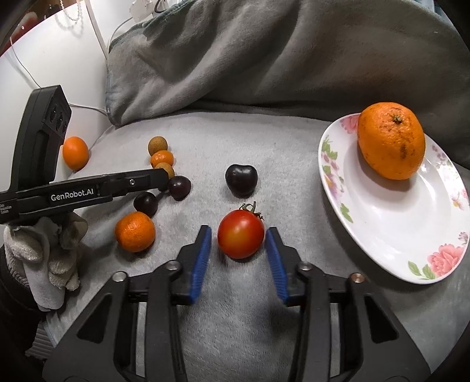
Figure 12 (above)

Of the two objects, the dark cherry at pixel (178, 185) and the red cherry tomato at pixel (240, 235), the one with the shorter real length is the dark cherry.
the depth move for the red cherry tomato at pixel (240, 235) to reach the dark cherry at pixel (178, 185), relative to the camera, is farther
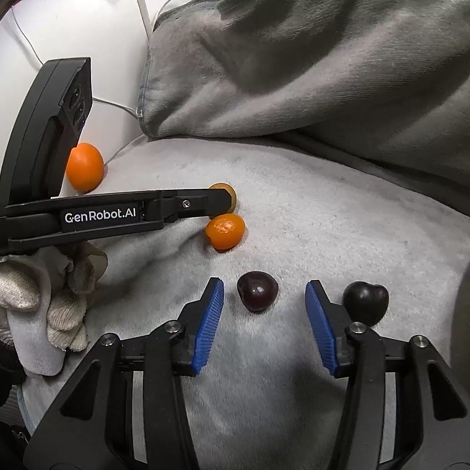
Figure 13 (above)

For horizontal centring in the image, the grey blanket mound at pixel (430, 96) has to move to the left.
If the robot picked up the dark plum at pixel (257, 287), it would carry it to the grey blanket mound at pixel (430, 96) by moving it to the right in the frame.
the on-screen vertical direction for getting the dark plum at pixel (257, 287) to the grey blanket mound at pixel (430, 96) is up
